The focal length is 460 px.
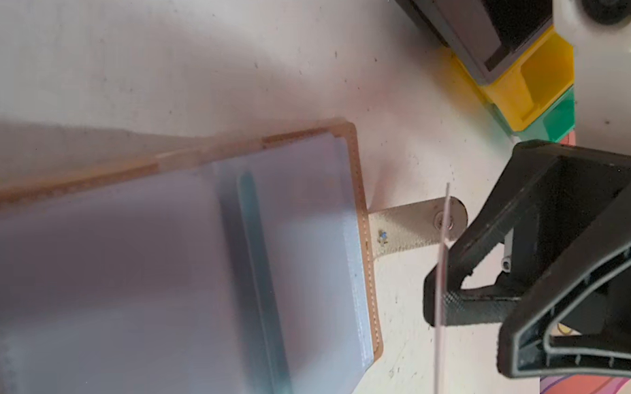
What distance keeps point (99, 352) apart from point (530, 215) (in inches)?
5.86

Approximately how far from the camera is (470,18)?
0.228 meters

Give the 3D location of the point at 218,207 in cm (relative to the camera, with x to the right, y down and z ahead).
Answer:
(-2.3, 0.3, 13.0)

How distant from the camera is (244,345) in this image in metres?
0.140

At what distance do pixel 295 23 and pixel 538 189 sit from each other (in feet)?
0.352

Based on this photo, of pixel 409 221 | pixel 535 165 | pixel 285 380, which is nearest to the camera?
pixel 285 380

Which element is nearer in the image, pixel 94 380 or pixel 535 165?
pixel 94 380

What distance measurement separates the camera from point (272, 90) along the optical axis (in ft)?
0.516

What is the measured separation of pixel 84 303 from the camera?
0.345ft

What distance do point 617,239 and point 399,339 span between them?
13.9 cm

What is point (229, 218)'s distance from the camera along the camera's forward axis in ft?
0.437

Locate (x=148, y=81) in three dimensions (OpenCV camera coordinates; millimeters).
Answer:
(-37, -25, 121)

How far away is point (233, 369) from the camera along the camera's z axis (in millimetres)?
135

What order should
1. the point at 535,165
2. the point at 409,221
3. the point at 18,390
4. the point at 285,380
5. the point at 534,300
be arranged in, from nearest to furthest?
1. the point at 18,390
2. the point at 534,300
3. the point at 285,380
4. the point at 535,165
5. the point at 409,221

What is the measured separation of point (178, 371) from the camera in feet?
0.401

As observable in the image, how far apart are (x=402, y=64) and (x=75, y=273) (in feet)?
0.611

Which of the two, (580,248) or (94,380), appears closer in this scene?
(94,380)

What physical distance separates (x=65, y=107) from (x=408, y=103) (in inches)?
6.95

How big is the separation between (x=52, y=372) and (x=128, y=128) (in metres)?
0.049

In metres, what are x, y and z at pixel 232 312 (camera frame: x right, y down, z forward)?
(-0.021, 0.030, 0.136)

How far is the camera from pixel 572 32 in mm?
154

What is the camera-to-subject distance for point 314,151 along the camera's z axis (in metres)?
0.165

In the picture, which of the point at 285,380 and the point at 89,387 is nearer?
the point at 89,387
